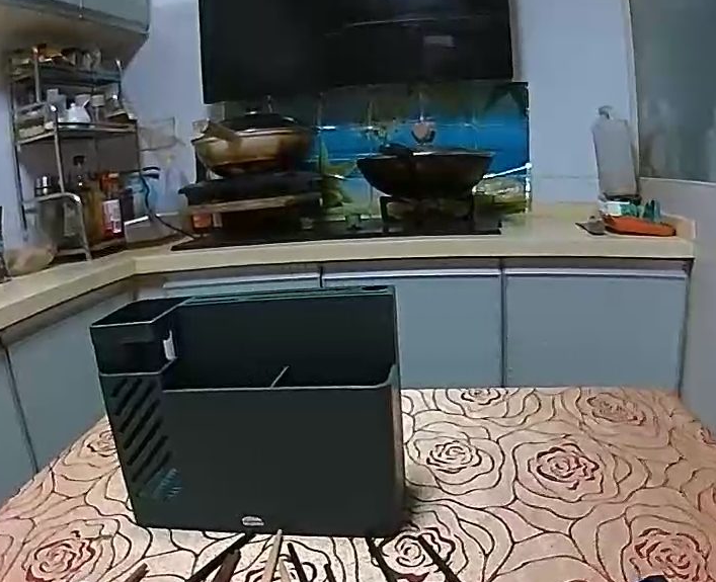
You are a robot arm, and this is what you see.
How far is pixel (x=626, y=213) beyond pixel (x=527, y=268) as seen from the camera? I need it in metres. 0.30 m
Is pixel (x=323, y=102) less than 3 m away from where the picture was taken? yes
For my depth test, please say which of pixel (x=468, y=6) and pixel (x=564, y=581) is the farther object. pixel (x=468, y=6)
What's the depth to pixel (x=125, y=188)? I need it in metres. 1.72 m
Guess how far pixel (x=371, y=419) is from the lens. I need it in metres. 0.39 m
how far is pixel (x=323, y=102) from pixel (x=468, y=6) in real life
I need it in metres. 0.50 m
